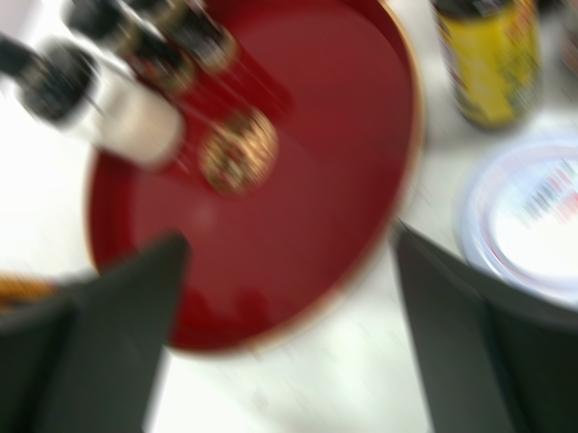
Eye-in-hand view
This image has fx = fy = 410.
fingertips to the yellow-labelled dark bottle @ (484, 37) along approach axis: 7 cm
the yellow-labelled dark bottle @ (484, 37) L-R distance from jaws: right 8 cm
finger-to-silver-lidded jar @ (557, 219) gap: 9 cm
